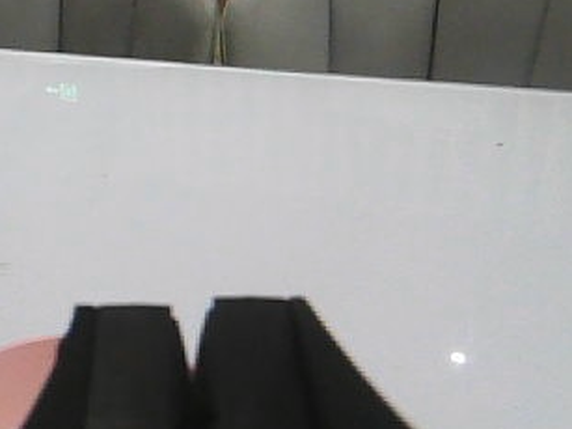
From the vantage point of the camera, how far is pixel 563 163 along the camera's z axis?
73.4cm

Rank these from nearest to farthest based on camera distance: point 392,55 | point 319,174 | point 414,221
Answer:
point 414,221 → point 319,174 → point 392,55

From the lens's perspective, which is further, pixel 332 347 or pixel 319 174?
pixel 319 174

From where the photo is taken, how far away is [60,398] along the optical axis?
0.300ft

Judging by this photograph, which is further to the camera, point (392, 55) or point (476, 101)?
point (392, 55)

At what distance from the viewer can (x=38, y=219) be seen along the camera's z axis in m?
0.634

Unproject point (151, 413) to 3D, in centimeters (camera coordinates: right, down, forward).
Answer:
(-1.3, 1.9, 8.9)

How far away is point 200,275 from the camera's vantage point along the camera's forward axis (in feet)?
1.901

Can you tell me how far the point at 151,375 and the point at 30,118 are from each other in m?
0.735

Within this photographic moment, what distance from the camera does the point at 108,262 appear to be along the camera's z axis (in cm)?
58.9

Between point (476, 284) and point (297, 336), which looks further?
point (476, 284)

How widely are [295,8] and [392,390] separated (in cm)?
70.9

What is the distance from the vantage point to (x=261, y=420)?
9.0 centimetres

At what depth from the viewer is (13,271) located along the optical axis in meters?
0.575

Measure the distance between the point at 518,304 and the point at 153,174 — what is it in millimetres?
283

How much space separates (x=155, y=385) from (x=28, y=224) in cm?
55.8

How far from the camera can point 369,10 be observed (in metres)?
1.141

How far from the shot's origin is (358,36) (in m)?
1.149

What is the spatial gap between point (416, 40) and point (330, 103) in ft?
1.188

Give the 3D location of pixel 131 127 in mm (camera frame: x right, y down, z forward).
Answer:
(-133, -74, 780)

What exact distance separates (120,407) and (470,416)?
410 millimetres

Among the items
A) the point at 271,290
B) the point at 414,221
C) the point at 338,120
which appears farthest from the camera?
the point at 338,120

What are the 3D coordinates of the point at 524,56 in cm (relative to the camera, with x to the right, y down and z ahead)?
(27.5, -18.5, 110.3)
